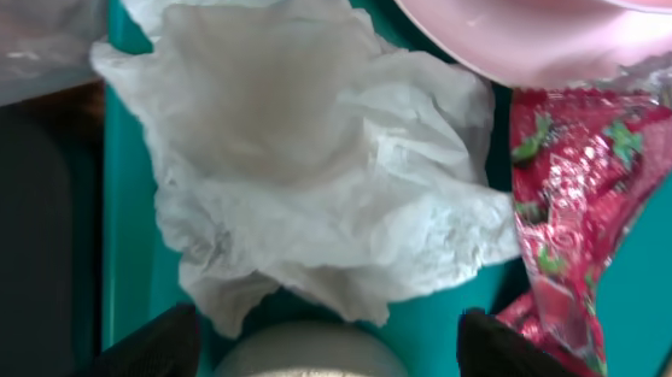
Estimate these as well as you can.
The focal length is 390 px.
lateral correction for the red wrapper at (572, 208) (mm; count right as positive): +73
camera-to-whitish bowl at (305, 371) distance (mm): 137
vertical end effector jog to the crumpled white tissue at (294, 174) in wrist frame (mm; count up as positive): +21
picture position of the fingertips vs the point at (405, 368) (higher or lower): higher
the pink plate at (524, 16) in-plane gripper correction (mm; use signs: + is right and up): +67, +66
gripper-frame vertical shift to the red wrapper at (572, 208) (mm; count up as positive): +15
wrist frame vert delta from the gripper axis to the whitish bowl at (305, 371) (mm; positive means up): -46
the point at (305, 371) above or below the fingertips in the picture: below
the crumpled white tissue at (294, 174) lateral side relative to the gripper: left
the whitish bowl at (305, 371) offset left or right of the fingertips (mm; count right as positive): -8
